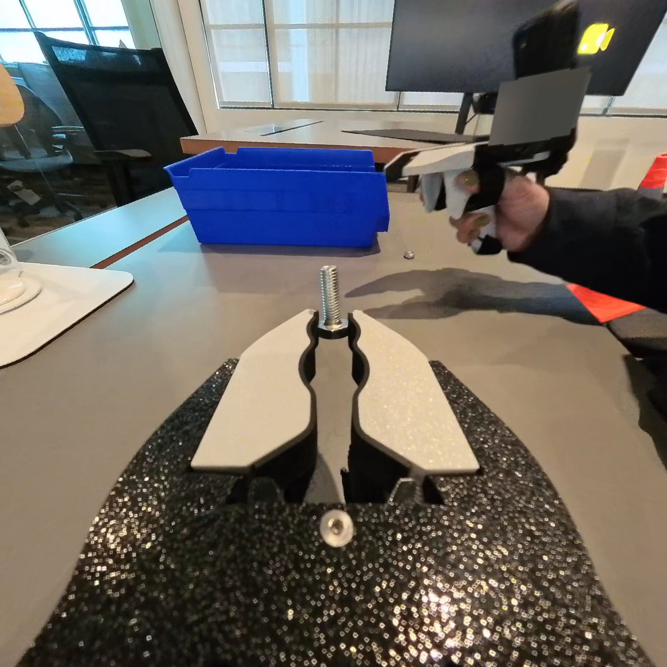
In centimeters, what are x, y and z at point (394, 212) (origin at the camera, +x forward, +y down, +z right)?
(56.8, -24.7, 12.5)

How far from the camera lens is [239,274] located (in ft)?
1.171

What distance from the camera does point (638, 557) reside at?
138 millimetres

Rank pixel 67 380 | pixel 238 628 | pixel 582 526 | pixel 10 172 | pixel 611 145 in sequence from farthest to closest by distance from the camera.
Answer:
pixel 611 145, pixel 10 172, pixel 67 380, pixel 582 526, pixel 238 628

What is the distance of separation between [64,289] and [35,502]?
0.836ft

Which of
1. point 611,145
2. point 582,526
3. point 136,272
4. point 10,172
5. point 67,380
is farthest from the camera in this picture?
point 611,145

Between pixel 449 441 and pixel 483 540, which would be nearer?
pixel 483 540

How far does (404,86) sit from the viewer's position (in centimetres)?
214.7

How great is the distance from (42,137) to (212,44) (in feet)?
6.955

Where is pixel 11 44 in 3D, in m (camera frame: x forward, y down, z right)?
(3.423, -3.529, -3.937)

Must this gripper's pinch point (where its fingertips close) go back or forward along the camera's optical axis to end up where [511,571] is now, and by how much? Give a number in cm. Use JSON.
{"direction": "back", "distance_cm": 9.9}

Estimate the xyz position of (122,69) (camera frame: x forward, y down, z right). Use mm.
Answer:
(1095, -1032, -827)

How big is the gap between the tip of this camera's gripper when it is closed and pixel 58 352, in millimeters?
260

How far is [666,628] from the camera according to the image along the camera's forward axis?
0.119 meters

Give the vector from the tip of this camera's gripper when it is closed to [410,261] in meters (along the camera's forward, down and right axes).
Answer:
(0.250, -0.093, 0.109)

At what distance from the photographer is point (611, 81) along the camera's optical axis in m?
1.964

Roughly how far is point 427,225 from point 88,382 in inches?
20.49

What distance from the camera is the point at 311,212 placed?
1.270 feet

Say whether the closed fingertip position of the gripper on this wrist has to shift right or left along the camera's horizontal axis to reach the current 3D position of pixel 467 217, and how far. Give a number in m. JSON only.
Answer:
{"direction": "right", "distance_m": 0.137}

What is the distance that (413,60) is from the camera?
2.047m

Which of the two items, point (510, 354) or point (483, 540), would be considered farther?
point (510, 354)

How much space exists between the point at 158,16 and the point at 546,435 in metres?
4.736

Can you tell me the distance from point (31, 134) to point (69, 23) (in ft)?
6.893

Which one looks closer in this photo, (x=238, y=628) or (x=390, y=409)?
(x=238, y=628)

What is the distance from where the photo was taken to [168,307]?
29.9 cm

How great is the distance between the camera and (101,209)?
2630 mm

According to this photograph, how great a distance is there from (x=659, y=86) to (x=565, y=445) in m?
4.826
